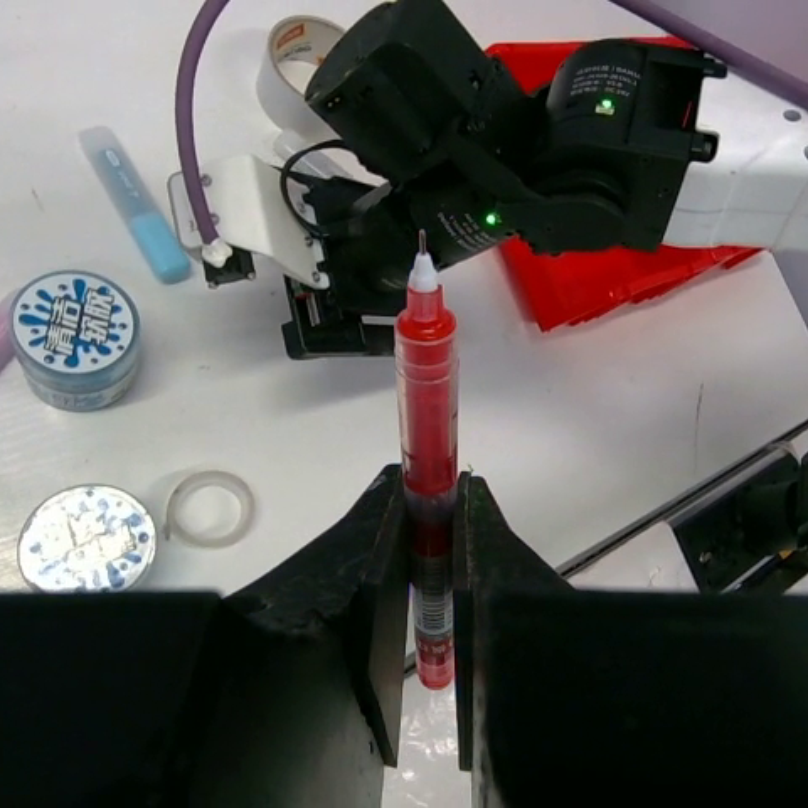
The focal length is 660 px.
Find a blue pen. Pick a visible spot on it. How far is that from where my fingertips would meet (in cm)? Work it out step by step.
Where the fingertips would meet: pixel (434, 484), depth ≈ 14.9 cm
Blue pen: pixel (155, 239), depth ≈ 44.4 cm
Forward = object depth - fingertip depth = 44.4 - 14.9 = 29.5 cm
Right of the fingertips ≈ -20.0 cm
Down from the fingertips ≈ -13.2 cm
Total distance = √(forward² + right² + down²) = √(29.5² + (-20.0)² + (-13.2)²) = 38.0 cm
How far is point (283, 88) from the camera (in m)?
0.497
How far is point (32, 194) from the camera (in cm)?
43.1
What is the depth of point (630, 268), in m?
0.669
